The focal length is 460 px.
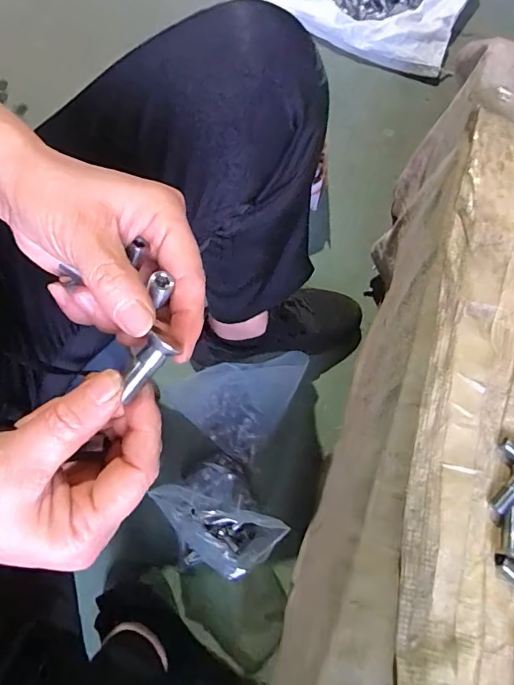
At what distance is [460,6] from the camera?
81.5 centimetres

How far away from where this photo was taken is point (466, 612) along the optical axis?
32.3cm

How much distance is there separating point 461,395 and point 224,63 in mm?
287

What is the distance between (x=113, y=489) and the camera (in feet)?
0.638

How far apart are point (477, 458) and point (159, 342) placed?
267mm

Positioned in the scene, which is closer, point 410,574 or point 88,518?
point 88,518

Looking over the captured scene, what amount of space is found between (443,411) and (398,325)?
12.3 centimetres

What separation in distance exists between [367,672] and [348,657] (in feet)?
0.053

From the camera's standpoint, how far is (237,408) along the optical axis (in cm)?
63.3

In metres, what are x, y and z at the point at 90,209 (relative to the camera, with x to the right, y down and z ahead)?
(-0.073, -0.058, 0.200)

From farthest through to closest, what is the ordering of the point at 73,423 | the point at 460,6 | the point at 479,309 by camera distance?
the point at 460,6 → the point at 479,309 → the point at 73,423

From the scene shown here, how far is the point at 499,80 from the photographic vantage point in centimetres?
44.9

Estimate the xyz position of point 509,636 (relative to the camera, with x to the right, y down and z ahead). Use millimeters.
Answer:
(174, 203, 330)

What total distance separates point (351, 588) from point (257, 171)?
323 mm

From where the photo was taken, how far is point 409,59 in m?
0.809

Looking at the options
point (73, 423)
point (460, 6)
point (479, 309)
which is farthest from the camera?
point (460, 6)

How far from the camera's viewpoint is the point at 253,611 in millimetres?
604

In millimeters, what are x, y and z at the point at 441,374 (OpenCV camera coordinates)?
(140, 24, 356)

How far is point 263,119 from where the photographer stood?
1.005 feet

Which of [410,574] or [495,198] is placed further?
[495,198]

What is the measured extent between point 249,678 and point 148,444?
1.755 ft

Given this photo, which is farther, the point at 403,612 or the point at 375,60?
the point at 375,60

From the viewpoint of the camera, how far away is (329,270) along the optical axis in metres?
0.720
